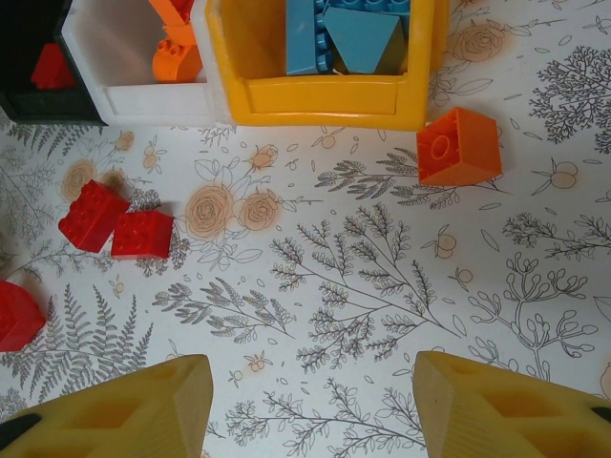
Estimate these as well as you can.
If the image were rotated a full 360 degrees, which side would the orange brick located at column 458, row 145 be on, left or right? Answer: Right.
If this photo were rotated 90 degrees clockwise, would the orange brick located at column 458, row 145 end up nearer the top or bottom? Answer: Bottom.
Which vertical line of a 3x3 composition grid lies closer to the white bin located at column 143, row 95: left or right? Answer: Left.
